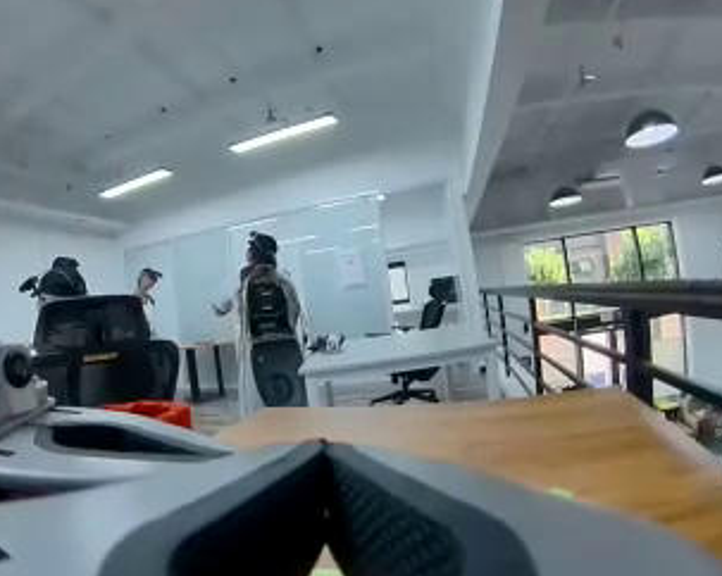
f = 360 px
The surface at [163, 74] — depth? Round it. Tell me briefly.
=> About 3.1 metres from the camera.
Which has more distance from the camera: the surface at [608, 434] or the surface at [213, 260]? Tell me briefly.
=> The surface at [213, 260] is the farther one.
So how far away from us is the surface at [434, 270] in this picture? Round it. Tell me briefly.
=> The depth is 5.2 metres.
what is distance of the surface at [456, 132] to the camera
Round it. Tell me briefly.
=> The camera is 4.2 metres from the surface at [456, 132].
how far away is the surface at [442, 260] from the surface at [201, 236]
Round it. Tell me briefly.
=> Roughly 3.5 metres.
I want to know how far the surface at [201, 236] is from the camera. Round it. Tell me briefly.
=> I'd estimate 4.8 metres.
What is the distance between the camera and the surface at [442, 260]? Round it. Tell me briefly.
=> About 5.2 metres from the camera.
